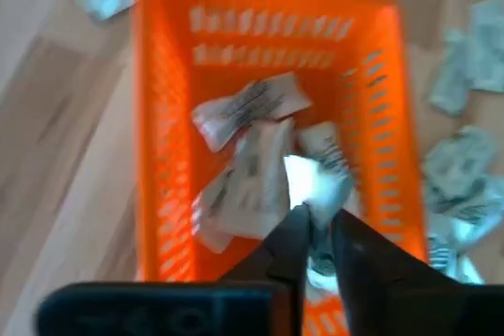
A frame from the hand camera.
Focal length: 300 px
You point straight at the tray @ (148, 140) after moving six centimetres left and three centimetres up.
